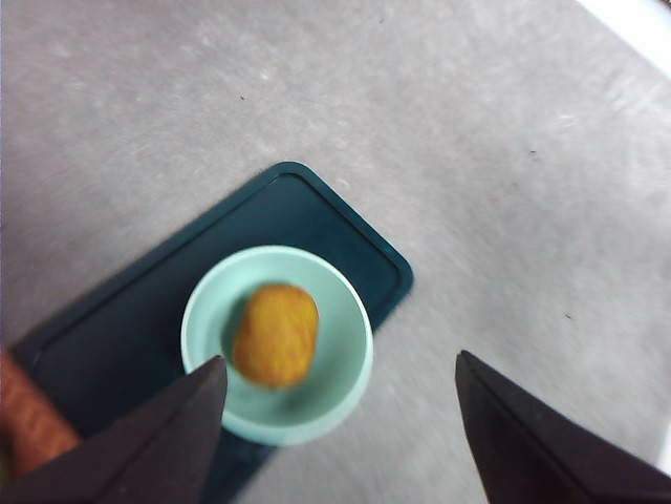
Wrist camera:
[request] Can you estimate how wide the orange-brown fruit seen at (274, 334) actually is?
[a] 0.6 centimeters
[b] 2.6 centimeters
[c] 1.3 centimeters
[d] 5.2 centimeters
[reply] [d]
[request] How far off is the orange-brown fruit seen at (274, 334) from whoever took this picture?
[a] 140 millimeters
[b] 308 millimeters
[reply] [b]
